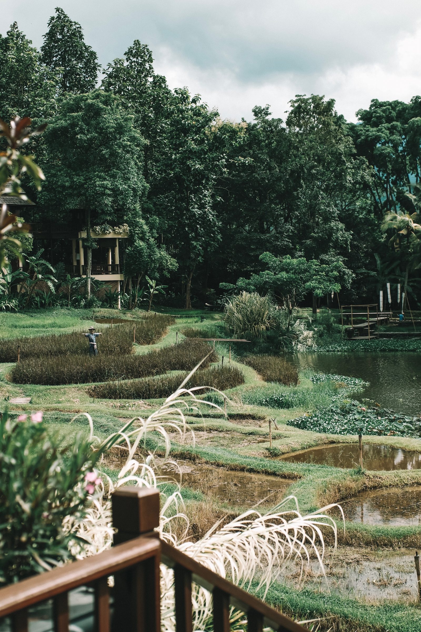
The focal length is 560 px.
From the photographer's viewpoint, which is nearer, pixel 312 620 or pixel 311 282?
pixel 312 620

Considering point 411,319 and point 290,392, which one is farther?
point 411,319

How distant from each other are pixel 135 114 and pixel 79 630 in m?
27.7

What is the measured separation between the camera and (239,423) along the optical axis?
1054 centimetres

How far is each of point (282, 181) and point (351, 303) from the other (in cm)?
883

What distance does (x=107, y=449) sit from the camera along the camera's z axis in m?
2.16

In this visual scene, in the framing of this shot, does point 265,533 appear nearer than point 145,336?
Yes

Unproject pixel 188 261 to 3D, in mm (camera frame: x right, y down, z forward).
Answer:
(-1117, -2716, 28328)

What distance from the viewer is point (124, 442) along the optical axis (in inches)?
297

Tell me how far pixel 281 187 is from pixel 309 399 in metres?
18.5

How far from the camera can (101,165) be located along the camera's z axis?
24.6 metres

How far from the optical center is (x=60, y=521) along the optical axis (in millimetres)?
1475

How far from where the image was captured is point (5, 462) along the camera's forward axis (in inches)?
54.6

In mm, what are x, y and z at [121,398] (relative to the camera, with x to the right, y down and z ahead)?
(-1902, 1756, 12008)

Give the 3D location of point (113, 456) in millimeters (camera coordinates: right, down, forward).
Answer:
(-1396, 2022, 8141)

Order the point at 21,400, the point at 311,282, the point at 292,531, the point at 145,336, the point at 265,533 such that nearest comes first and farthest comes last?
the point at 265,533
the point at 292,531
the point at 21,400
the point at 145,336
the point at 311,282

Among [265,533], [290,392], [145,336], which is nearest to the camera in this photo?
[265,533]

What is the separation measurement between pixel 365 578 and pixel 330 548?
58 cm

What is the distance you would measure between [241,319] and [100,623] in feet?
61.4

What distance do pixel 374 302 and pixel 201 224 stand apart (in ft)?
38.2

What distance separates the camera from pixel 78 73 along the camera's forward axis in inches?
1227

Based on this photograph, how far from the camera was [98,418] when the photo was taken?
356 inches

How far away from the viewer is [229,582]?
1.44 meters
